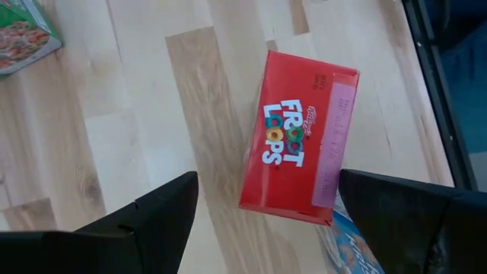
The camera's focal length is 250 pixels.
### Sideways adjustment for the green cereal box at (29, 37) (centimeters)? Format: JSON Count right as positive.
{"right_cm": -18.3}

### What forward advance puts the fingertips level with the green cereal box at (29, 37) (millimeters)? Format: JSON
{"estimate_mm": 113}

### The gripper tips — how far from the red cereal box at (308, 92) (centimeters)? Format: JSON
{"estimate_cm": 4.4}

